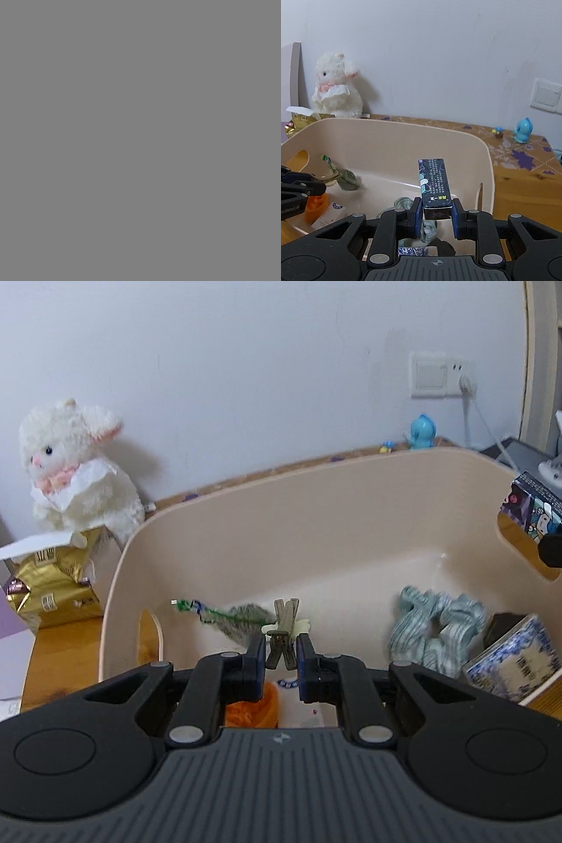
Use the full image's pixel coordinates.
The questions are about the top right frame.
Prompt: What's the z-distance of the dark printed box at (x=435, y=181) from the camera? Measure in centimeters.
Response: 14.1 centimeters

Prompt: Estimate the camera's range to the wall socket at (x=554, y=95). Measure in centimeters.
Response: 44.7 centimeters

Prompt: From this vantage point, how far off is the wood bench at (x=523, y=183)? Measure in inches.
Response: 13.3 inches

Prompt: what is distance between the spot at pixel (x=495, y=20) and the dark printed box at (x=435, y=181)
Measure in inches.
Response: 18.5 inches

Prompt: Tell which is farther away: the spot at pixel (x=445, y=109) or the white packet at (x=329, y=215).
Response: the spot at pixel (x=445, y=109)

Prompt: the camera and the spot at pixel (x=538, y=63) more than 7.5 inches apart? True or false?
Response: true

